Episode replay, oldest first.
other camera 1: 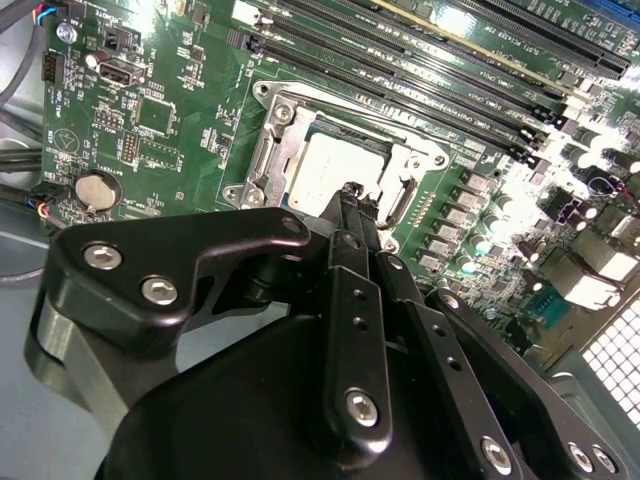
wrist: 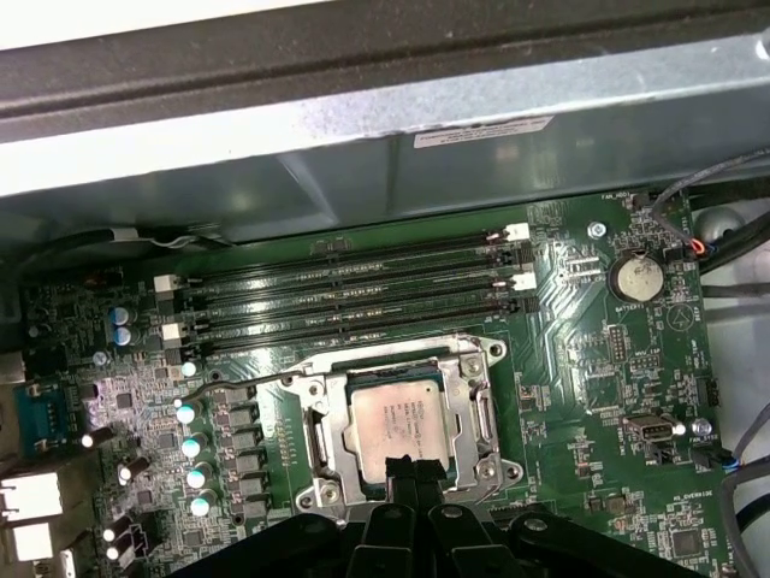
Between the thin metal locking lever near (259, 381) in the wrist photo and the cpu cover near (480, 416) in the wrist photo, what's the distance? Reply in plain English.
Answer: The distance is about 3.9 inches.
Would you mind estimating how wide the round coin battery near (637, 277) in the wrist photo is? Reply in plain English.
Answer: Approximately 0.9 inches.
